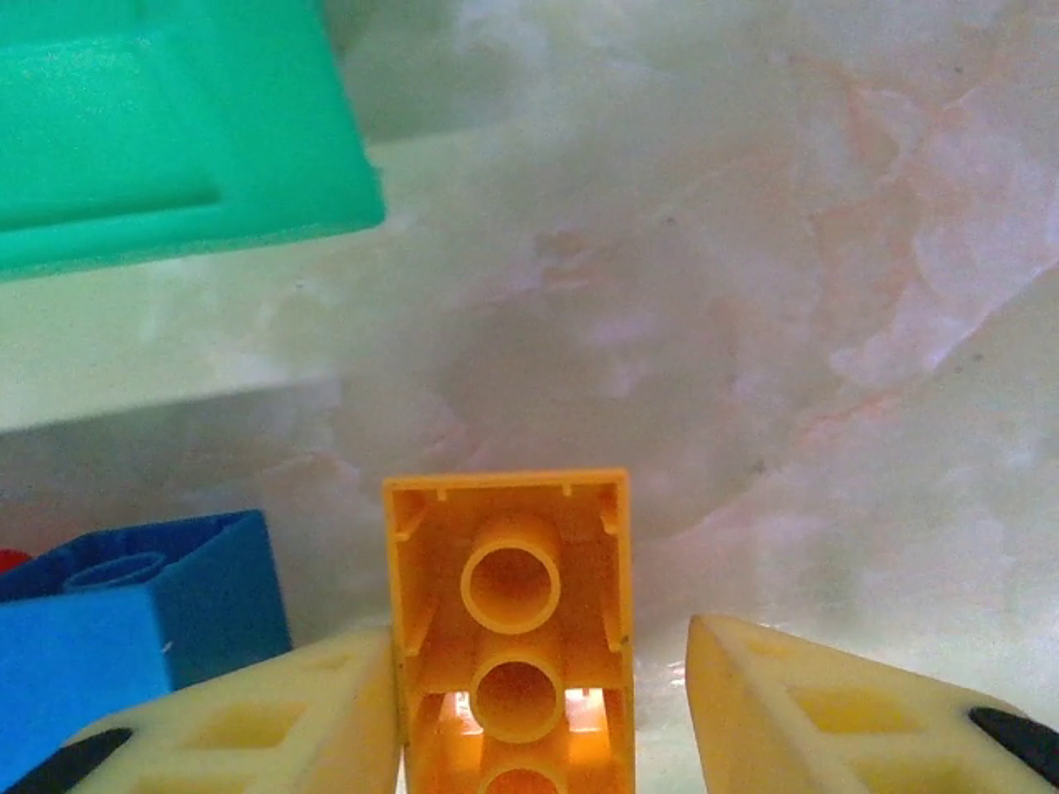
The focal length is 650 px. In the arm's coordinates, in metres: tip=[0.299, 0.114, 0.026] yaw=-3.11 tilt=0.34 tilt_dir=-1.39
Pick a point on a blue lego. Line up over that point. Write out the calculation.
Blue lego: at (149, 612)
Spot straight below the gripper: (546, 650)
Offset right in the picture ≈ -0.048 m
Offset up in the picture ≈ 0.013 m
Picture right, in the arm's axes = (cos(yaw), sin(yaw)) = (cos(-3.11), sin(-3.11)) = (-1.000, -0.032)
Picture up, in the arm's axes = (-sin(yaw), cos(yaw)) = (0.032, -1.000)
Move = offset right × picture right + offset up × picture up = -0.048 × (-1.000, -0.032) + 0.013 × (0.032, -1.000) = (0.048, -0.011) m
New position = tip + move = (0.299, 0.114) + (0.048, -0.011) = (0.347, 0.103) m
Length of the move = √(0.048² + (-0.011)²) = 0.049 m
Lined up before moving (within 0.02 m)? 0.049 ≥ 0.02, so no
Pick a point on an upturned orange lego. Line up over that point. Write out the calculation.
Upturned orange lego: at (510, 579)
Spot straight below the gripper: (546, 650)
Offset right in the picture ≈ -0.006 m
Offset up in the picture ≈ 0.011 m
Picture right, in the arm's axes = (cos(yaw), sin(yaw)) = (cos(-3.11), sin(-3.11)) = (-1.000, -0.032)
Picture up, in the arm's axes = (-sin(yaw), cos(yaw)) = (0.032, -1.000)
Move = offset right × picture right + offset up × picture up = -0.006 × (-1.000, -0.032) + 0.011 × (0.032, -1.000) = (0.006, -0.011) m
New position = tip + move = (0.299, 0.114) + (0.006, -0.011) = (0.305, 0.103) m
Length of the move = √(0.006² + (-0.011)²) = 0.013 m
Lined up before moving (within 0.02 m)? 0.013 < 0.02, so yes
